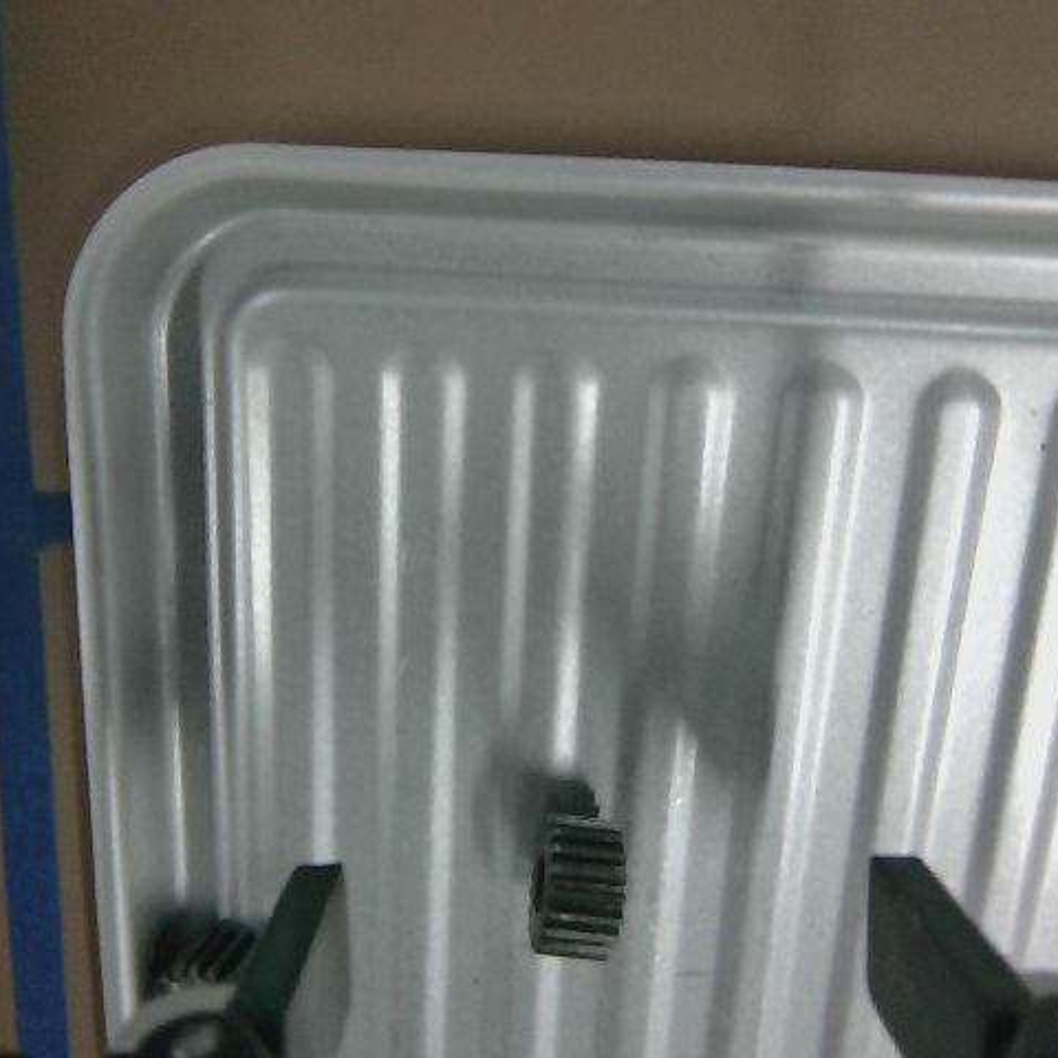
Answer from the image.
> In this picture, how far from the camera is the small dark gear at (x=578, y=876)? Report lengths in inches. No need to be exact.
6
